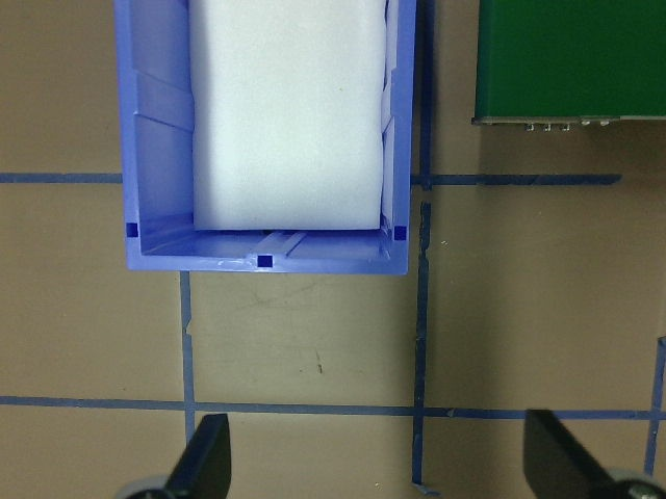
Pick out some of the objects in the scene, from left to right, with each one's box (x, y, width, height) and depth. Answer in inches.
1. blue plastic bin: [116, 0, 300, 274]; 14.1 in
2. white foam sheet: [189, 0, 197, 230]; 16.6 in
3. green box: [472, 0, 194, 124]; 14.6 in

